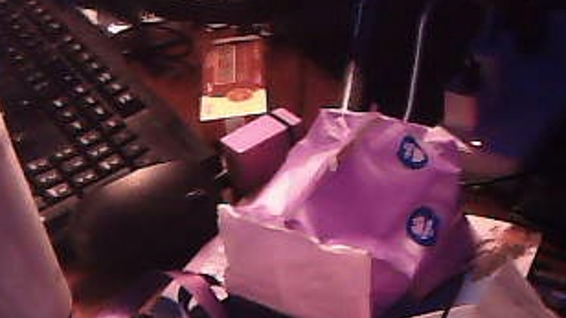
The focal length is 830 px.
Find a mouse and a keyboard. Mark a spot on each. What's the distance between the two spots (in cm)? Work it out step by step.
Mouse: at (144, 219), depth ~ 52.3 cm
Keyboard: at (83, 118), depth ~ 61.5 cm
Gap across the image ~ 10.8 cm
Depth gap = 61.5 - 52.3 = 9.2 cm
Distance = sqrt(gap across the image**2 + depth gap**2) = sqrt(10.8**2 + 9.2**2) = 14.2 cm
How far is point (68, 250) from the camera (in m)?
0.550
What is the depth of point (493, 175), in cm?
58.8
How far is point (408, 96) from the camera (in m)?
0.634
